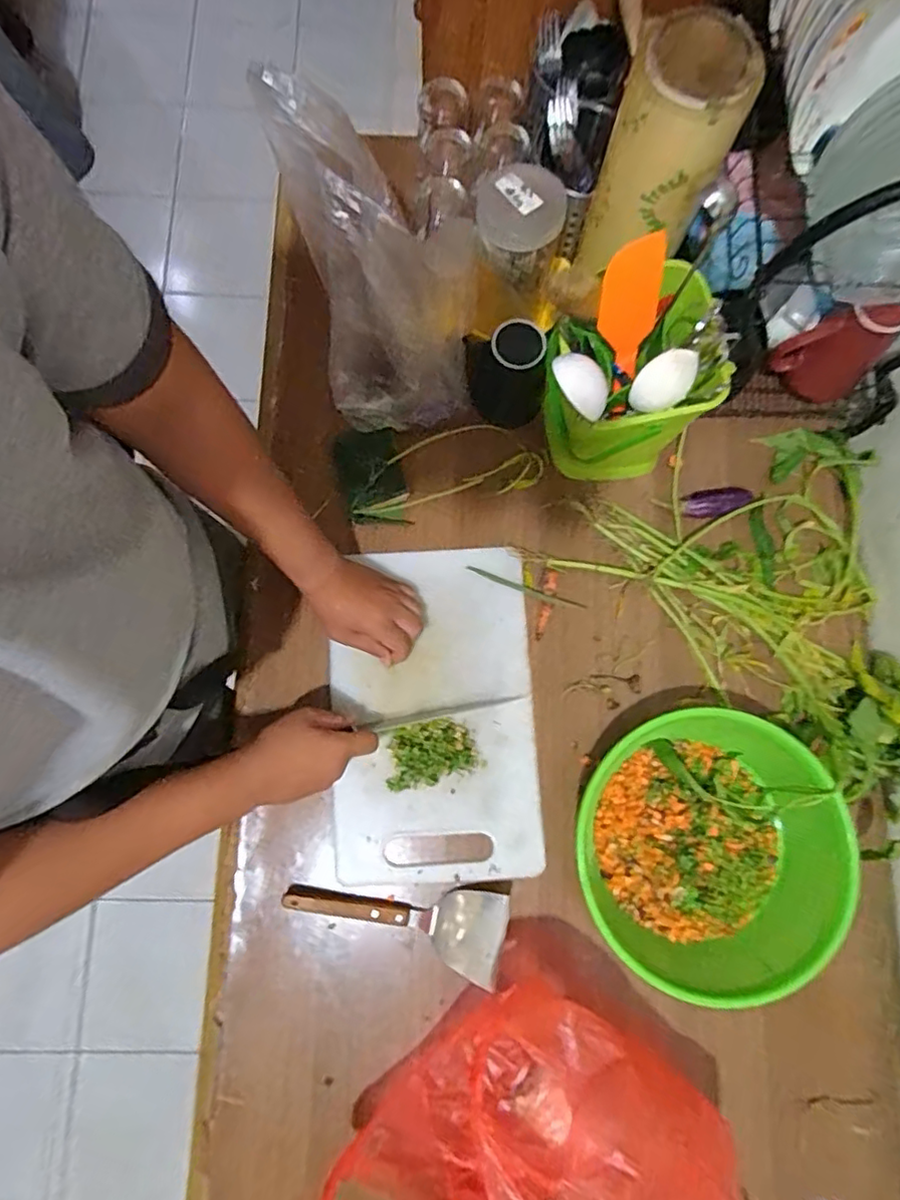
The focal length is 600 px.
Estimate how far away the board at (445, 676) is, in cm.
67.7
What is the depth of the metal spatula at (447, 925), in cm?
62.4
